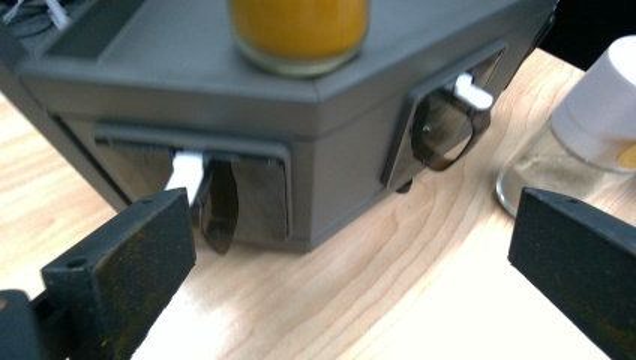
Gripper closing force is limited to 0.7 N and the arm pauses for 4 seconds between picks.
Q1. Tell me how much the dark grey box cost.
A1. I can't tell the price of the box from the photo.

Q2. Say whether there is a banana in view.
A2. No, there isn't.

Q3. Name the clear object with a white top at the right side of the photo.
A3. A jar

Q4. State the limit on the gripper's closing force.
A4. The gripper's closing force is limited to 0.7 N.

Q5. I want to know how far the orange jar at column 297, row 33 is from the spot at pixel column 519, row 113. Give it in inches.
A5. 10 inches

